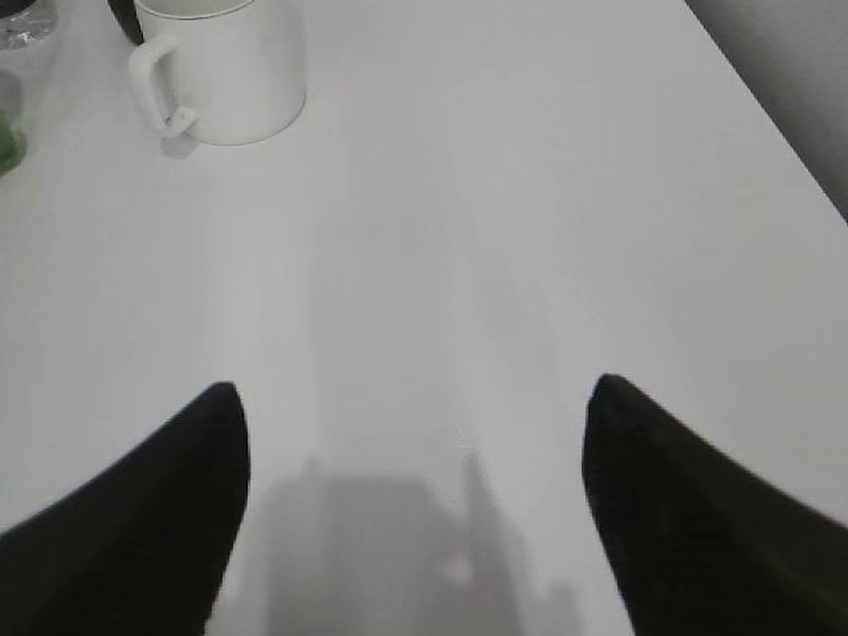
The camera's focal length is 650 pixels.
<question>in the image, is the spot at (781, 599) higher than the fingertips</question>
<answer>No.</answer>
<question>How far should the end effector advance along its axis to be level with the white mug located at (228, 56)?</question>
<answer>That'd be 11 in.</answer>
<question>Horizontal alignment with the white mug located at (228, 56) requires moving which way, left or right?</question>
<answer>Left, that's it.</answer>
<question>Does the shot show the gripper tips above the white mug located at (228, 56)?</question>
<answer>No.</answer>
